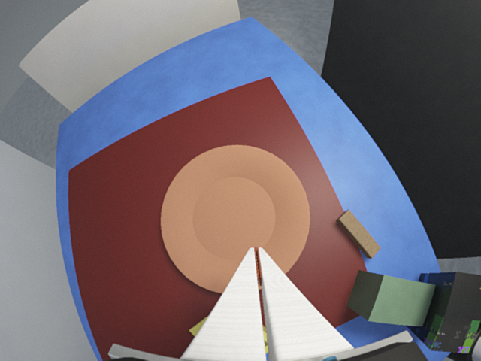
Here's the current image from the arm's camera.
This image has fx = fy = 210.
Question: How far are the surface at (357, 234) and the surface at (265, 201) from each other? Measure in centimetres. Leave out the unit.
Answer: 11.9

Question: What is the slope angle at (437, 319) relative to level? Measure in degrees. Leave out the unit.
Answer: 68

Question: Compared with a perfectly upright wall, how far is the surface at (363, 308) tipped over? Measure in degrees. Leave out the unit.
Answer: 0

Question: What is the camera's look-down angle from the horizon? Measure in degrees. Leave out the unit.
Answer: 70

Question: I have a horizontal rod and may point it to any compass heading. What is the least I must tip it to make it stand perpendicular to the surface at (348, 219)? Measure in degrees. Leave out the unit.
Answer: 90

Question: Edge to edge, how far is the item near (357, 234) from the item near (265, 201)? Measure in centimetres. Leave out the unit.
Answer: 3.6

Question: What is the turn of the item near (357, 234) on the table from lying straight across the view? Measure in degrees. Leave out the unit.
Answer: 52

